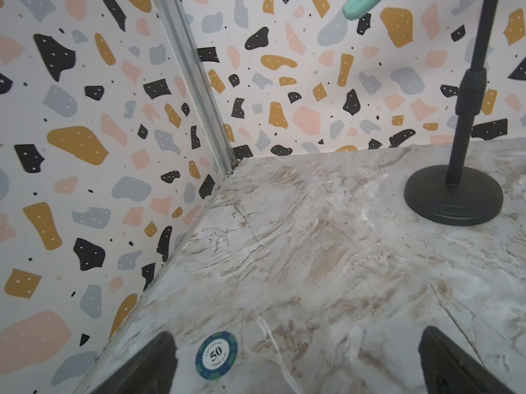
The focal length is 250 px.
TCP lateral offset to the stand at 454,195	right 0.208m
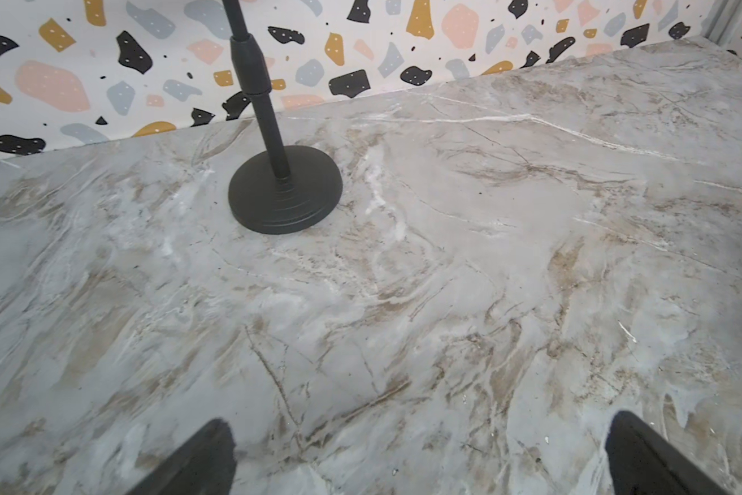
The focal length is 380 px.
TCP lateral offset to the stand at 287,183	left 0.128m
